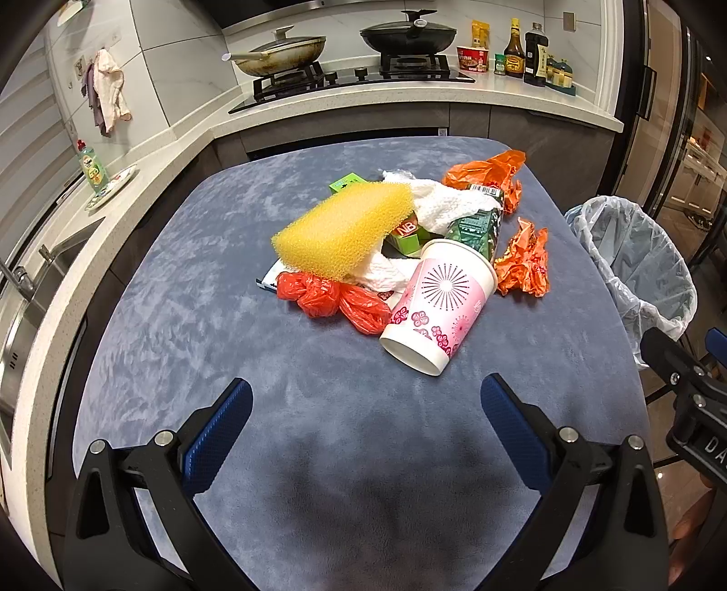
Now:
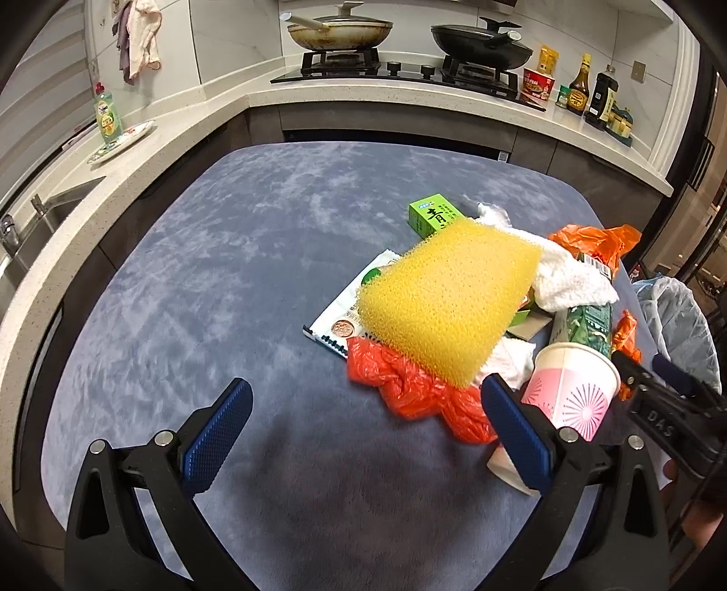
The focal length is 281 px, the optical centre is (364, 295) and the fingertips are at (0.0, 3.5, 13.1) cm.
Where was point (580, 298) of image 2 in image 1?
[456, 214]
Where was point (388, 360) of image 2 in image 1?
[297, 279]
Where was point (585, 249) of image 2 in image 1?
[474, 181]
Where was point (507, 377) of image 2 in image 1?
[394, 281]
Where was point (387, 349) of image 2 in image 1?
[299, 274]
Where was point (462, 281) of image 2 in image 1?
[336, 217]
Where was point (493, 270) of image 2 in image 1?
[364, 206]
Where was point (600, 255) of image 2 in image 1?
[495, 183]
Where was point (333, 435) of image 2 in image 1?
[277, 346]
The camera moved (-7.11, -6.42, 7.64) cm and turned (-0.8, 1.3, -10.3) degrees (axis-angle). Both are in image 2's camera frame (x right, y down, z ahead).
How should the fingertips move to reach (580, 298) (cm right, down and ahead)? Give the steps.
Same point in image 1: (456, 214)
Lens distortion: too large to triangulate
Depth by eye ≈ 16.4 cm
Right of the camera ≈ 16.2 cm
Down from the camera ≈ 0.2 cm
From the fingertips = (right, down, depth) − fingertips = (16.2, 0.2, 16.4) − (0.0, 3.5, 13.1) = (16.2, -3.3, 3.3) cm
Would the fingertips close on that exact spot? no
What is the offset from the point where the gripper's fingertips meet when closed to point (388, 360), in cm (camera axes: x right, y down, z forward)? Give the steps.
Same point in image 1: (297, 279)
Lens distortion: small
With the camera's turn undone = (297, 279) rotated by (0.8, -1.3, 10.3) degrees = (295, 263)
Parallax in y = 263 − 360 = -97 px
Pixels from centre = 263 − 295 = -32 px
Depth = (focal length × move down − pixels from centre × move ahead) ÷ parallax = (281 × (-6.42) − (-32) × 7.64) ÷ (-97) = (-1804.02 − (-244.48)) ÷ (-97) = -1559.54 ÷ (-97) = 16.1 cm
Right of the camera = (x − centre x) × depth ÷ focal length = (388 − 364) × 16.1 ÷ 281 = 1.4 cm
Down from the camera = (y − centre y) × depth ÷ focal length = (360 − 295) × 16.1 ÷ 281 = 3.7 cm
From the fingertips = (right, down, depth) − fingertips = (1.4, 3.7, 16.1) − (0.0, 3.5, 13.1) = (1.4, 0.2, 3.0) cm
Would the fingertips close on that exact spot? no
